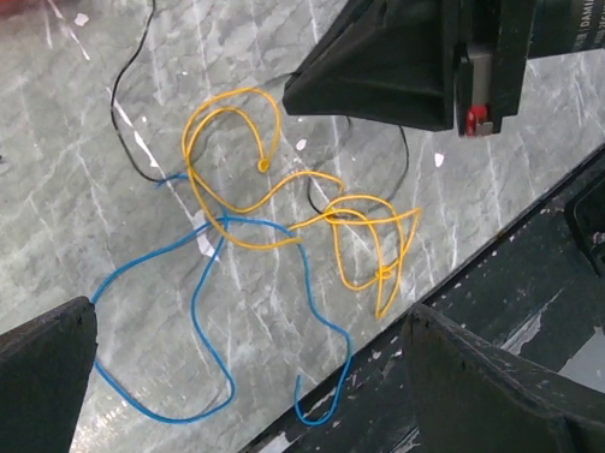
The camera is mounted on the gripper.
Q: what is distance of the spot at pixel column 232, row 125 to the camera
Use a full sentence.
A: The camera is separated from the spot at pixel column 232, row 125 by 12.2 inches.
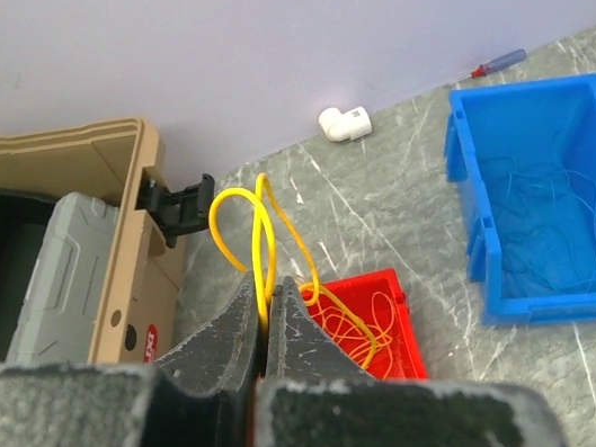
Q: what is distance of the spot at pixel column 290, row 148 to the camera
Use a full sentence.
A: The camera is separated from the spot at pixel column 290, row 148 by 26.7 inches.
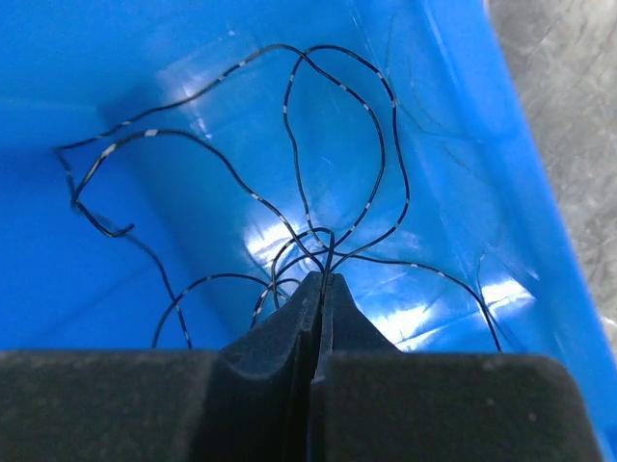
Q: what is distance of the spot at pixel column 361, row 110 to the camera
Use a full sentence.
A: The camera is separated from the spot at pixel column 361, row 110 by 7.3 inches.
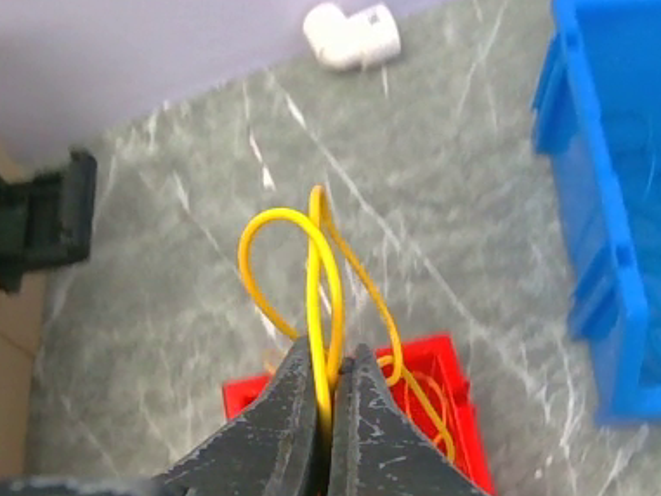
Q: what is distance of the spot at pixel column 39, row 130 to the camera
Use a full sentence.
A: The camera is separated from the spot at pixel column 39, row 130 by 21.1 inches.
